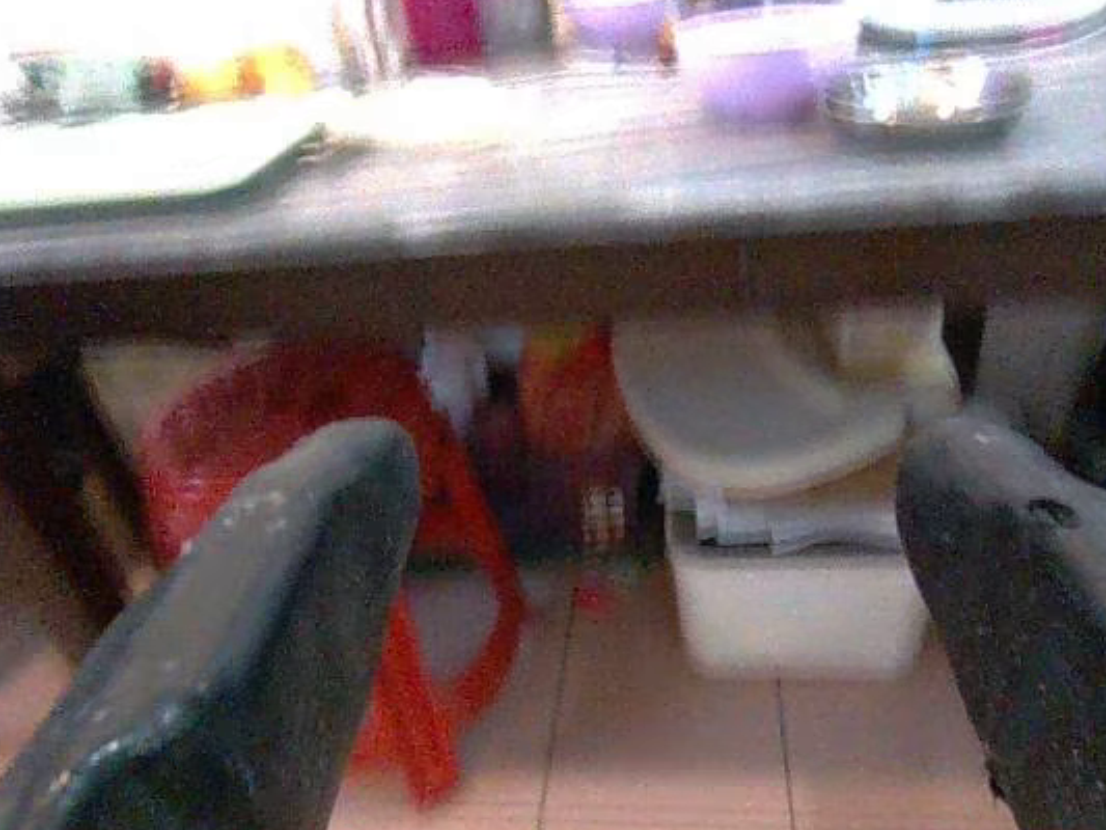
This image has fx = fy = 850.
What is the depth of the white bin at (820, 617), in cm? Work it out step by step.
Actual span: about 29.2 cm
Edge pixels: (676, 591), (919, 636)
Span in pixels = sqrt((919 - 676)^2 + (636 - 591)^2) = 247 px
Distance from the camera = focal length * actual span / span in pixels = 850 * 29.2 / 247 = 100.5 cm
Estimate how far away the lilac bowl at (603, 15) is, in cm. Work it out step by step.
Actual span: about 10.3 cm
Edge pixels: (569, 15), (667, 15)
Span in pixels = 667 - 569 = 98 px
Distance from the camera = focal length * actual span / span in pixels = 850 * 10.3 / 98 = 89.3 cm
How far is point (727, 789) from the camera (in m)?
0.935
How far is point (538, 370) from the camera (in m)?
1.118
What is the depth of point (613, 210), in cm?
47.8
